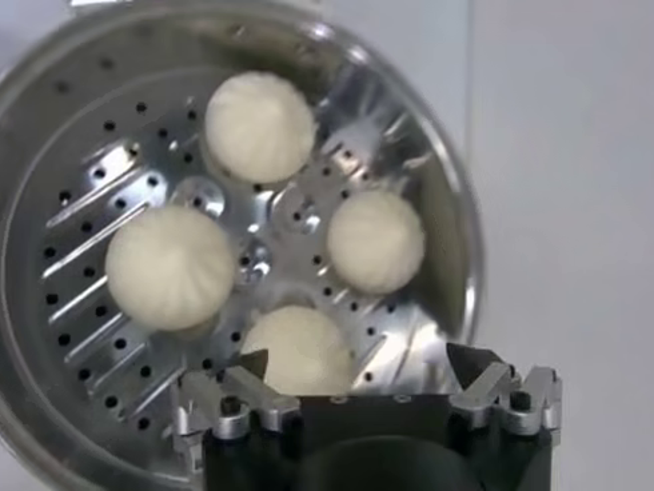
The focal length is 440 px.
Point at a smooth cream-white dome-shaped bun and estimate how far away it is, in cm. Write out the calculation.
Location: (168, 259)
Edges: (106, 268), (234, 268)
Size in pixels = 234 - 106 = 128 px
Physical size ~ 7.0 cm
Distance = focal length * physical size / size in pixels = 440 * 7.0 / 128 = 24.1 cm
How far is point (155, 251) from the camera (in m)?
0.24
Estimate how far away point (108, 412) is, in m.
0.26
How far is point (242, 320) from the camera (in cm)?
30.1
